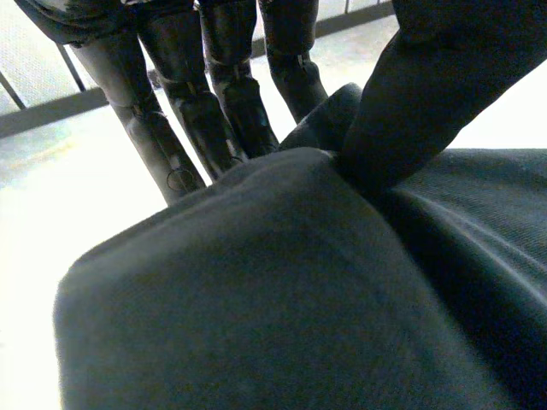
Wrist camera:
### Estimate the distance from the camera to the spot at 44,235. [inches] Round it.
about 39 inches

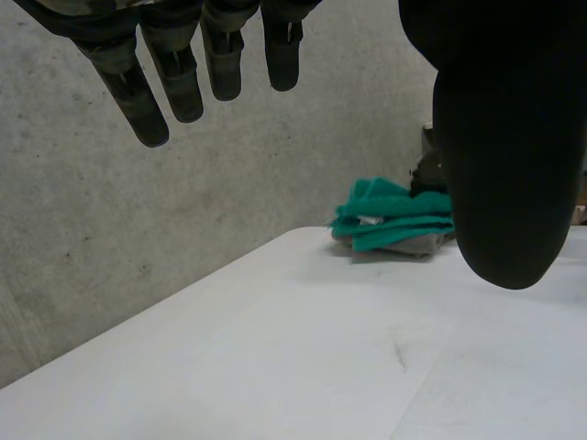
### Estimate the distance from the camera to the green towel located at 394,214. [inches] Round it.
about 24 inches

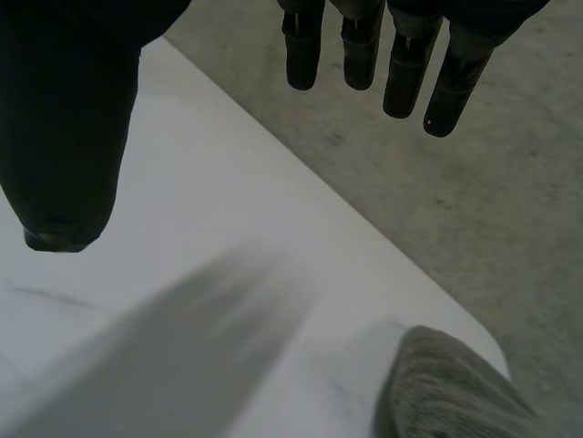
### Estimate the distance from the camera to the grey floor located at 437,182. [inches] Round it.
about 23 inches

